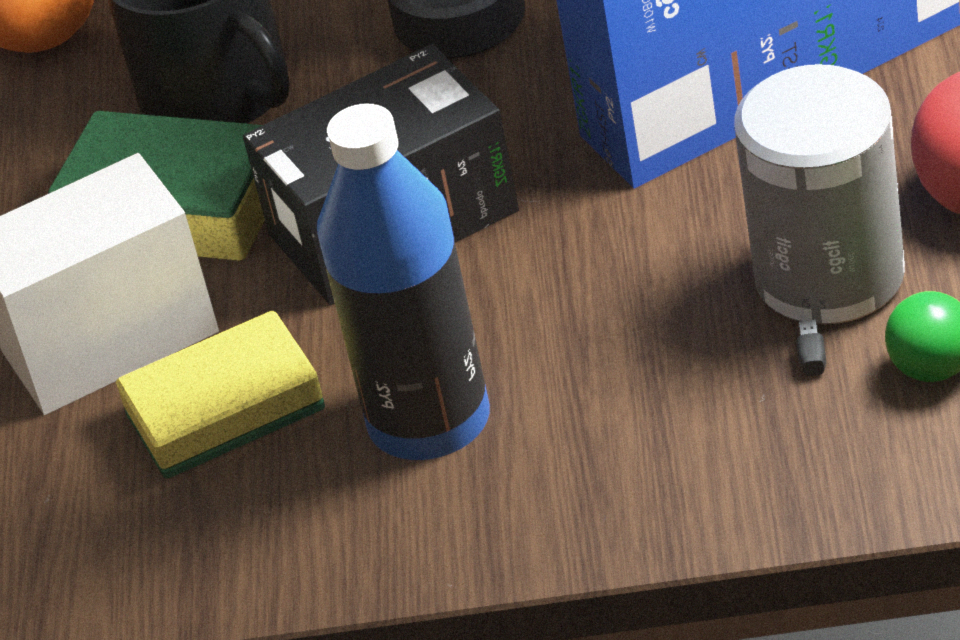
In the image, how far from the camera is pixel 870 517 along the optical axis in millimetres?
1506

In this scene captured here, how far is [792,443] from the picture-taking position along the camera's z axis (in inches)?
60.93

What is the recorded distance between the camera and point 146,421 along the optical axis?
1590mm

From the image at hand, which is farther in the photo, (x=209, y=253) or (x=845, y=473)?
(x=209, y=253)

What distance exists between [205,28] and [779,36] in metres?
0.303

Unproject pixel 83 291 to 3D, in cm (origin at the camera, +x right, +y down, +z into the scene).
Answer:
(-19.4, -1.4, 160.8)

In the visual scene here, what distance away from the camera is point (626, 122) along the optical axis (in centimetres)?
166.6

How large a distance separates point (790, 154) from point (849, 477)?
0.502 ft

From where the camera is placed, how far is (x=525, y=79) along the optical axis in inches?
69.91

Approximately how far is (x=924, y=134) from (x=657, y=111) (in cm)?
14.3

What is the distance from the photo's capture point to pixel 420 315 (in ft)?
4.971

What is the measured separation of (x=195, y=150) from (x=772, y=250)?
12.85 inches

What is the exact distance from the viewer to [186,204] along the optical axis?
168.6 cm

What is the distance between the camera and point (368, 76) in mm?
1686

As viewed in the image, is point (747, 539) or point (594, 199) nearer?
point (747, 539)

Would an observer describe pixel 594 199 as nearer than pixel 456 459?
No

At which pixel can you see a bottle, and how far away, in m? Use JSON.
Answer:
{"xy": [399, 294], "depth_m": 1.504}

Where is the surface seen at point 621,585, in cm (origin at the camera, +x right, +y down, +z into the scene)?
(6.5, 12.1, 149.9)

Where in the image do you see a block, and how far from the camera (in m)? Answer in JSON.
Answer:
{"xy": [98, 283], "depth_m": 1.610}
